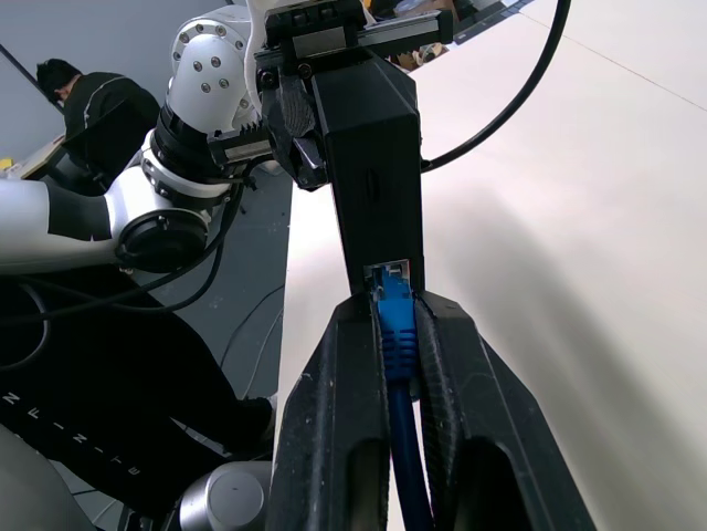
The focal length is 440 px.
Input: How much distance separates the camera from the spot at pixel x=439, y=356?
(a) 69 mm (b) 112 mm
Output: a
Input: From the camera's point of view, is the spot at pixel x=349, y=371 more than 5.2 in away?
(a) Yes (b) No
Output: b
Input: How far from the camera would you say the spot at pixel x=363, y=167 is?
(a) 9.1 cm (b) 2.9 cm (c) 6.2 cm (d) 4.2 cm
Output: a
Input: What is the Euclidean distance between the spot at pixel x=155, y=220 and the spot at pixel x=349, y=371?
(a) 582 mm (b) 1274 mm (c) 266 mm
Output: c
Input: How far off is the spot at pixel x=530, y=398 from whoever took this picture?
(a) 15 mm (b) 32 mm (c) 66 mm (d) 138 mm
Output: c
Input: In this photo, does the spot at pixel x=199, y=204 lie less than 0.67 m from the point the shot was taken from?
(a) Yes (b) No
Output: a
